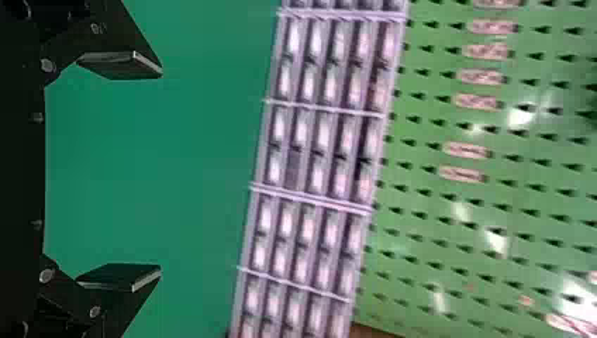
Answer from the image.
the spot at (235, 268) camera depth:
589 mm
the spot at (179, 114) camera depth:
360 mm
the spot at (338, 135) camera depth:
547 mm
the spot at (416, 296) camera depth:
662 mm
